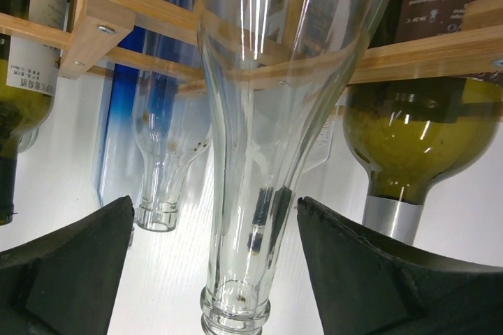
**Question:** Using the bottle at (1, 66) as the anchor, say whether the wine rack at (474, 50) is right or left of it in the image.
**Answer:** right

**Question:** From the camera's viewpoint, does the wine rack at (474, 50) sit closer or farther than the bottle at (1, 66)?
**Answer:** closer

